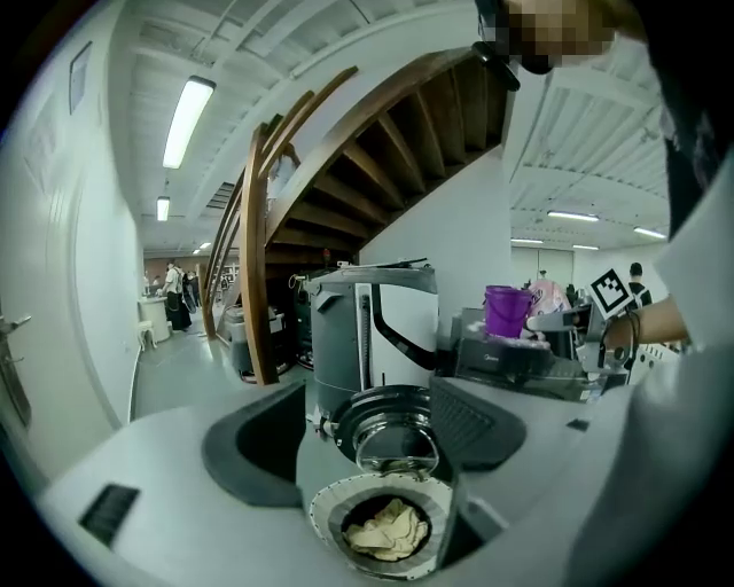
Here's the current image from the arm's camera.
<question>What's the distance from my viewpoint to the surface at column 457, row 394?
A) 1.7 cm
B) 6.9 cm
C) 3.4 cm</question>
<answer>B</answer>
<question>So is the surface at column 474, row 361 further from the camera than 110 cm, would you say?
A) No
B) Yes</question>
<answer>A</answer>
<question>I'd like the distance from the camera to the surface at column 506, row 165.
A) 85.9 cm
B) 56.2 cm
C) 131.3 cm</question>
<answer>C</answer>
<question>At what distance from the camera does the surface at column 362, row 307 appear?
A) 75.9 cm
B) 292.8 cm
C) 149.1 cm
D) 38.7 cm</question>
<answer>A</answer>
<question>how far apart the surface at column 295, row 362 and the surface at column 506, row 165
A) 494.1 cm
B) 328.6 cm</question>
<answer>B</answer>
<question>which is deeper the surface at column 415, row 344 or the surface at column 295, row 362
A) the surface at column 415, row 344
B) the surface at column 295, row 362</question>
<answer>B</answer>
